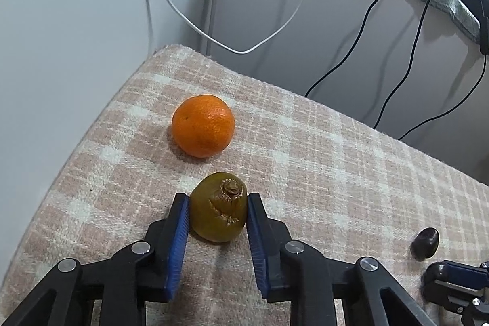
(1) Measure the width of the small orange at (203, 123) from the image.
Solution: From the image, the width of the small orange at (203, 123) is estimated at 3.5 cm.
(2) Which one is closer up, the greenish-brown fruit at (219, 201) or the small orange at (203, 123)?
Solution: Looking at the greenish-brown fruit at (219, 201) and the small orange at (203, 123), the camera sits closer to the greenish-brown fruit.
